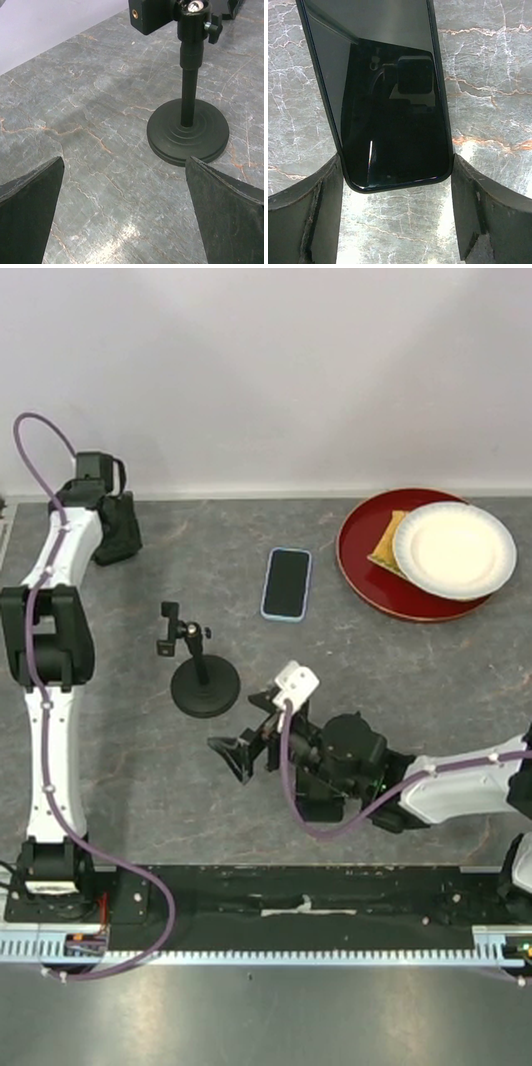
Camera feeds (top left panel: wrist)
What's farther from the viewpoint: pixel x=23, y=237 or the phone stand @ x=188, y=132? The phone stand @ x=188, y=132.
What's the distance from my viewpoint to pixel x=121, y=239? Approximately 9.5 inches.
So how far is pixel x=121, y=239 from pixel x=231, y=31? Approximately 17.2 inches.
Which is further into the scene, pixel x=231, y=31 or pixel x=168, y=94? Pixel x=231, y=31.
